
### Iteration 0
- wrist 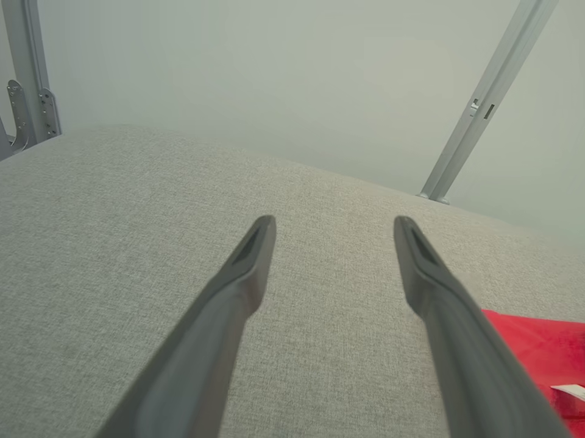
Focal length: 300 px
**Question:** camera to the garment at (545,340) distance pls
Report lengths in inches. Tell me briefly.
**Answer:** Measured from the camera, the garment at (545,340) is 9.4 inches away.

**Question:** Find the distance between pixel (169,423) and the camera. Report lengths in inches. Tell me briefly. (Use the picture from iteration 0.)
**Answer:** From the lens, pixel (169,423) is about 2.1 inches away.


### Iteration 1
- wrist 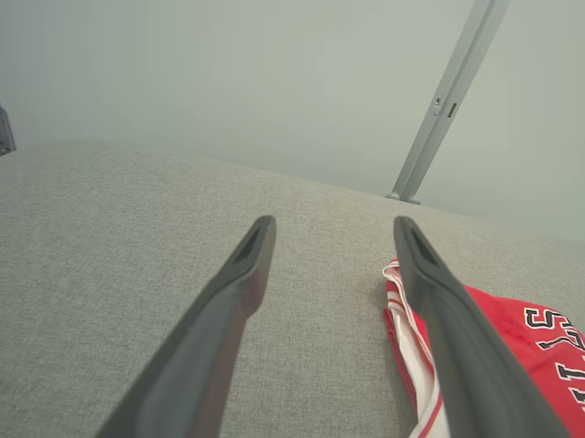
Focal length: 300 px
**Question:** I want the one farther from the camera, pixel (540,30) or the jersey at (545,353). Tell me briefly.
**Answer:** As for pixel (540,30) and the jersey at (545,353), the farther away is pixel (540,30).

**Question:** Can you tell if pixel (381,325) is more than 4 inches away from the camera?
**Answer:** yes

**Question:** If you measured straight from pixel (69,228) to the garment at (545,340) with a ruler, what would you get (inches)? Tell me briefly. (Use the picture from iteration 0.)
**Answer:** Measured point to point, pixel (69,228) and the garment at (545,340) are 16.4 inches apart.

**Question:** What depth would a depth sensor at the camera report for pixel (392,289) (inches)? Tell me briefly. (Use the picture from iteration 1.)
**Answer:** Pixel (392,289) appears at a camera distance of 9.9 inches.

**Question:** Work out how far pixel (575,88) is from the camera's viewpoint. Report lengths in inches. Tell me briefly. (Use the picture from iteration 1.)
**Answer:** Measured from the camera, pixel (575,88) is 23.5 inches away.

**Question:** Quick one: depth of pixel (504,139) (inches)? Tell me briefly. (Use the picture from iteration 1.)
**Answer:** The camera is separated from pixel (504,139) by 26.7 inches.

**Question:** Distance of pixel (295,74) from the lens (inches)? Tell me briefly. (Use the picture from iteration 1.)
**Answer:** Seen from the camera, pixel (295,74) lies at a depth of 24.9 inches.

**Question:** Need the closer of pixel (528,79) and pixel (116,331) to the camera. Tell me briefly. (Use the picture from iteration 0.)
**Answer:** Between pixel (528,79) and pixel (116,331), the one that comes first in depth is pixel (116,331).

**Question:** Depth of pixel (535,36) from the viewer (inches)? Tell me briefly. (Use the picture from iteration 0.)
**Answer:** Measured from the camera, pixel (535,36) is 20.7 inches away.

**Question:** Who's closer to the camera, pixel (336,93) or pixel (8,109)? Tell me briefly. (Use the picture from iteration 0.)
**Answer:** Of pixel (336,93) and pixel (8,109), the lower depth value goes to pixel (336,93).

